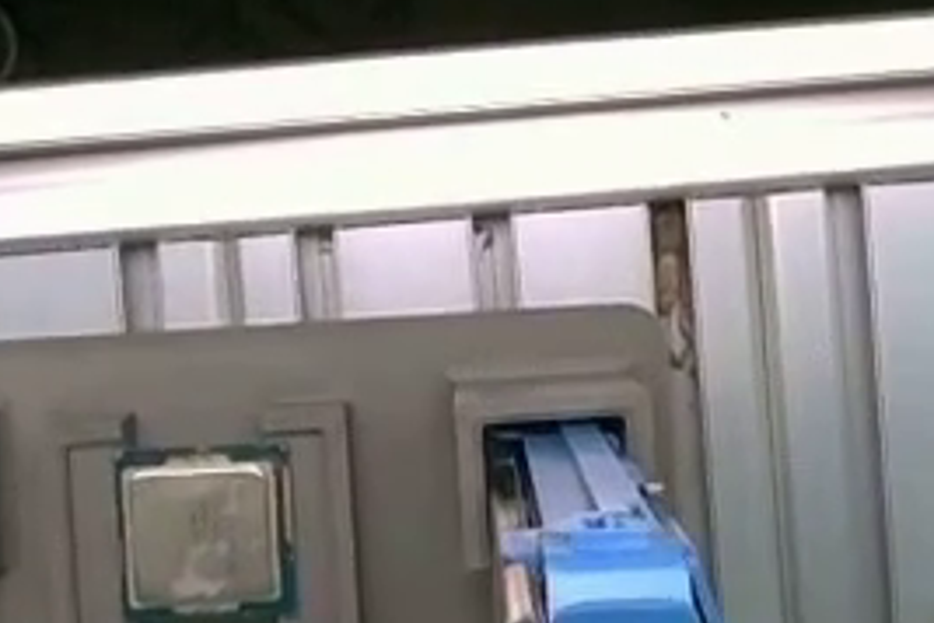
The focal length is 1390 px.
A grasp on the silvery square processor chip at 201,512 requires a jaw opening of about 3.5 centimeters.
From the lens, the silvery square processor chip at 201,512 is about 29.2 centimeters away.
